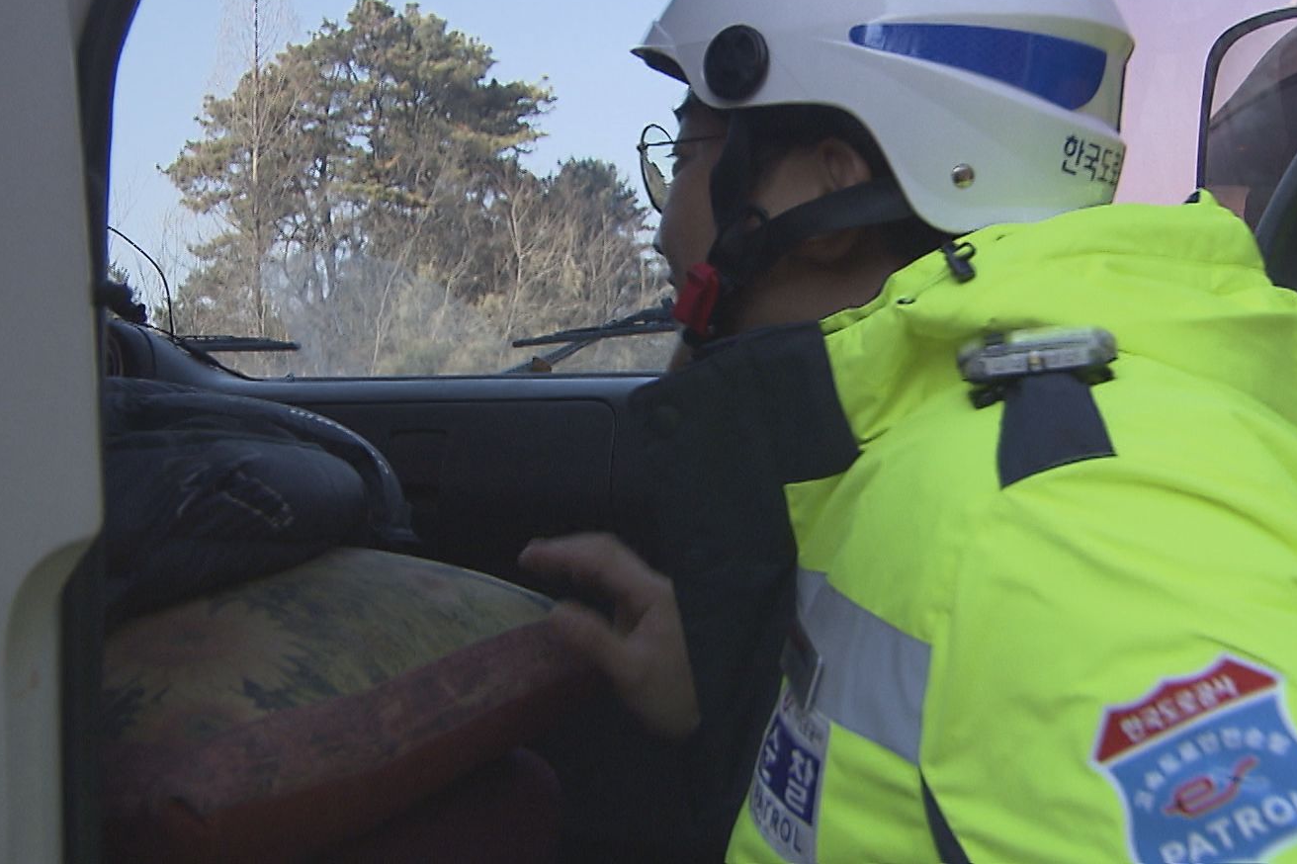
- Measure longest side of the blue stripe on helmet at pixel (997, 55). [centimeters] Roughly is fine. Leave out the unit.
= 16
